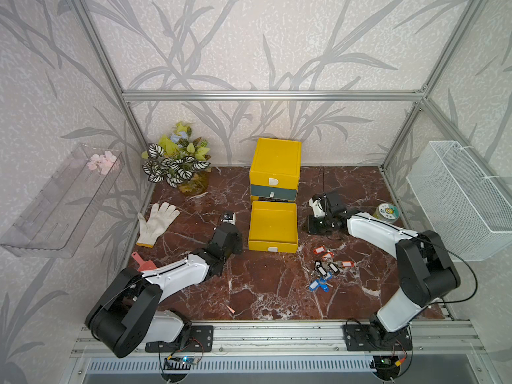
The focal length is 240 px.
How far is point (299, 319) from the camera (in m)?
0.794
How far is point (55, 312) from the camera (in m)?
0.681
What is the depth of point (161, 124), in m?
1.082
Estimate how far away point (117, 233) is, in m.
0.966
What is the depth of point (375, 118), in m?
1.071
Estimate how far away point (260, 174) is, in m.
0.904
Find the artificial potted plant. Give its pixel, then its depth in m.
(180, 160), 0.879 m
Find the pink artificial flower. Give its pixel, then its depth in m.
(104, 162), 0.783 m
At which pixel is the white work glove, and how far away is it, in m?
(161, 216), 1.036 m
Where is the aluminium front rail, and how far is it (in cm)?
(428, 337), 76.5 cm
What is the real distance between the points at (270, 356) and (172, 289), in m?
0.416
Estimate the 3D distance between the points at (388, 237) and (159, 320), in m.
0.547
